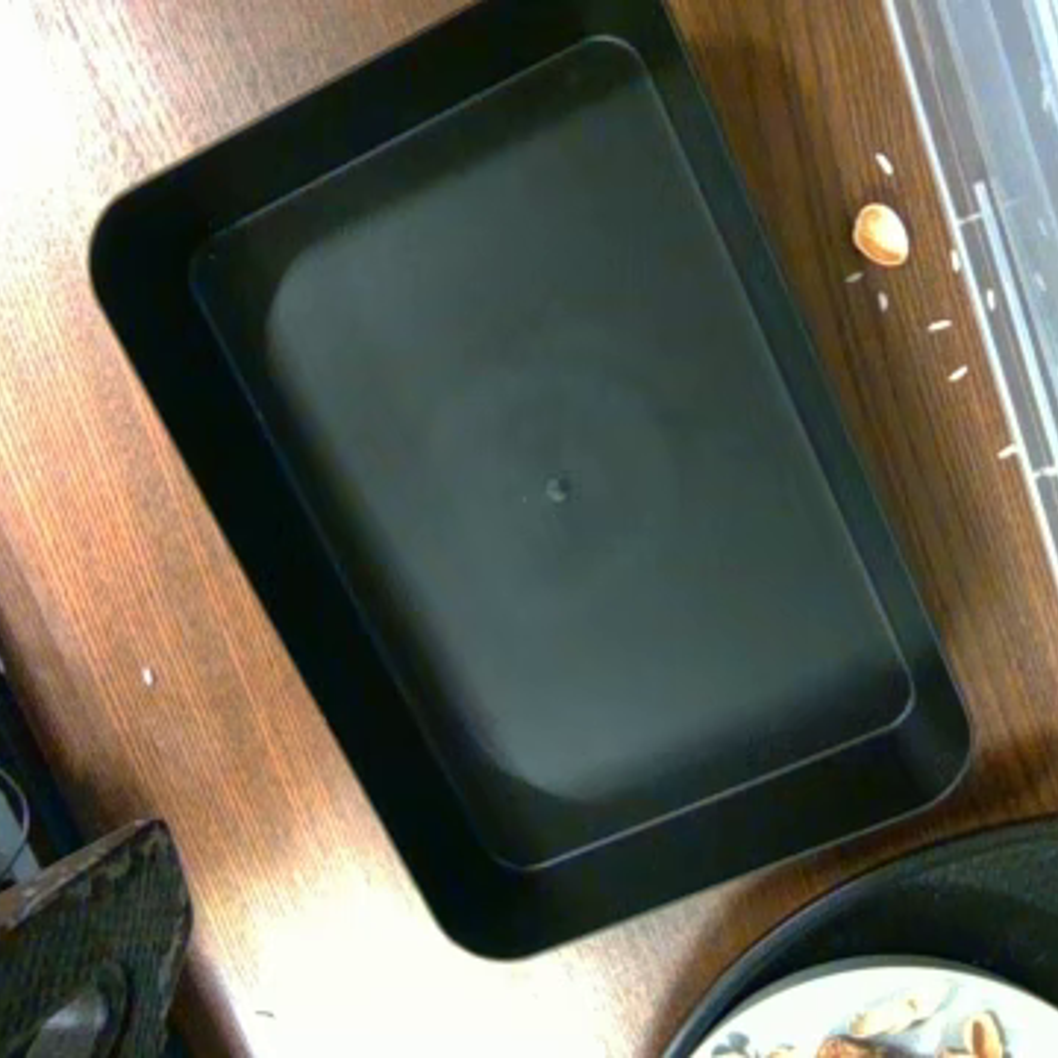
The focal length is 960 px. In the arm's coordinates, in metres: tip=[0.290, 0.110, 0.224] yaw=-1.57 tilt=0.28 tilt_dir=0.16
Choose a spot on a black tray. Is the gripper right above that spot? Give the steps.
Black tray: pixel (448, 298)
Going straight down, the gripper lands at: (683, 509)
Gap right in the image: about -0.079 m
Gap up in the image: about 0.070 m
Image right, in the arm's axes = (cos(yaw), sin(yaw)) = (cos(-1.57), sin(-1.57)) = (0.001, -1.000)
Image up, in the arm's axes = (-sin(yaw), cos(yaw)) = (1.000, 0.001)
Move = gap right * image right + gap up * image up = -0.079 * (0.001, -1.000) + 0.070 * (1.000, 0.001) = (0.070, 0.079) m
Goal = tip + move = (0.290, 0.110) + (0.070, 0.079) = (0.360, 0.189) m
Length of the move = sqrt(0.070^2 + 0.079^2) = 0.106 m
Lined up (within 0.02 m)? 0.106 >= 0.02, so no
